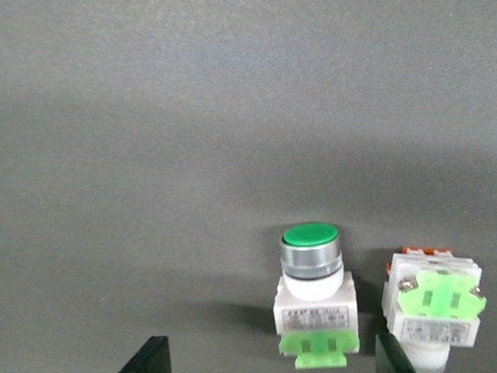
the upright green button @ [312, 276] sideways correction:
right 17 mm
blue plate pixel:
not in frame
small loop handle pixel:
not visible
